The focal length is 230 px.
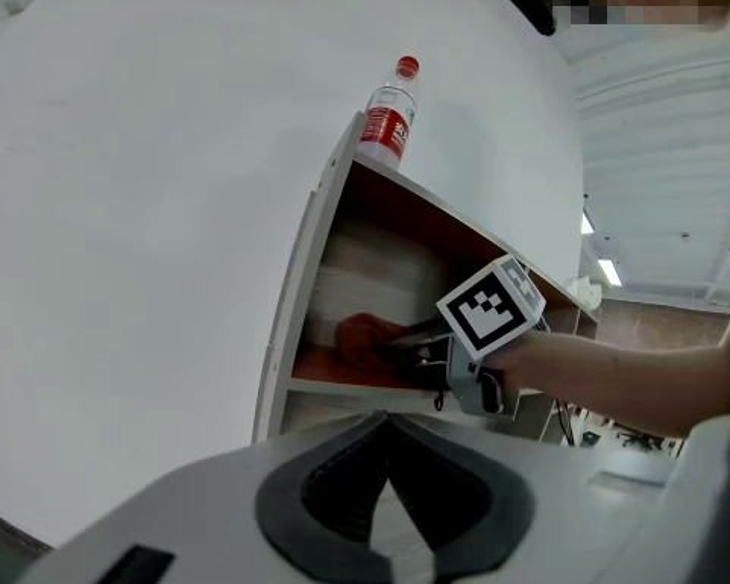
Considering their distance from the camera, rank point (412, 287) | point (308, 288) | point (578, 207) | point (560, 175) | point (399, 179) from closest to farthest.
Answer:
point (308, 288) → point (399, 179) → point (412, 287) → point (560, 175) → point (578, 207)

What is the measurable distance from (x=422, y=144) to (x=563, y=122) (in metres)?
0.890

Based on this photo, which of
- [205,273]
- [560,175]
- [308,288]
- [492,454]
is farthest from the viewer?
[560,175]

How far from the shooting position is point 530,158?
51.1 centimetres

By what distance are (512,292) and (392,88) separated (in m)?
0.287

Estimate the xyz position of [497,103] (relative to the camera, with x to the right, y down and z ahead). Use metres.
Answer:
(0.337, -0.502, 0.451)

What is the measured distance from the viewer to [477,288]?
0.592 ft

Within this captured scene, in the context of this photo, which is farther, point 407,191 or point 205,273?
point 205,273

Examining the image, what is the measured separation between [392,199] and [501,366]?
0.702 ft

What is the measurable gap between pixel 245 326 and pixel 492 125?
0.672m

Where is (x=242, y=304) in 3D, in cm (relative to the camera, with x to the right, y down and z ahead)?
(-16.5, 1.5, 28.8)

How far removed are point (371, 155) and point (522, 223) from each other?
0.476 meters

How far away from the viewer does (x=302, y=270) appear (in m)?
0.189

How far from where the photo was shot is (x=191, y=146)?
9.54 inches

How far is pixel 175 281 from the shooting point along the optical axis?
253 millimetres

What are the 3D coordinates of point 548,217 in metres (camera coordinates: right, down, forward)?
(0.551, -0.232, 0.559)

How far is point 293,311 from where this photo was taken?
0.612 feet

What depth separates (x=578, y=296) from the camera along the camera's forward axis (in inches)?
19.00

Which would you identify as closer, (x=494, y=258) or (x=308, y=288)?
(x=308, y=288)

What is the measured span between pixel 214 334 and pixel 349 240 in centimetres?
23.1

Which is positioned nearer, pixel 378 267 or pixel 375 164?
pixel 375 164

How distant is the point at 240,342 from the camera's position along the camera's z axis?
28.9 cm

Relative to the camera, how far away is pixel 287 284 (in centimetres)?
28.3
